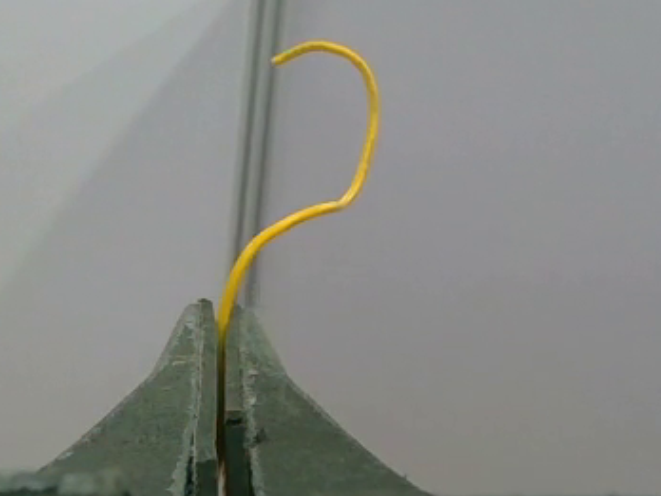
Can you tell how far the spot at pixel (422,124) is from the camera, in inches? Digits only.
36.0
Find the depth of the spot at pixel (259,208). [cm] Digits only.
101.2
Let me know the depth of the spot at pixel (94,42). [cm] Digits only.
77.1
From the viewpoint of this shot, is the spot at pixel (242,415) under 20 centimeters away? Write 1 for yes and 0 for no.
1
